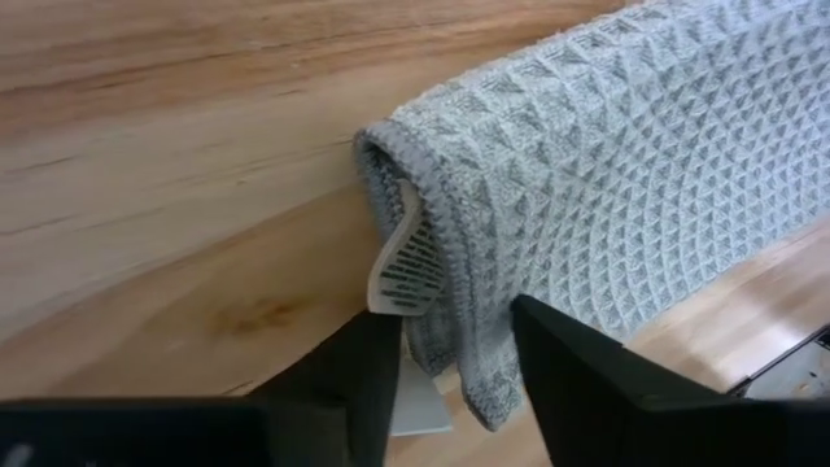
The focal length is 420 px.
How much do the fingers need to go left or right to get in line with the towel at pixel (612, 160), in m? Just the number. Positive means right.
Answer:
+0.031
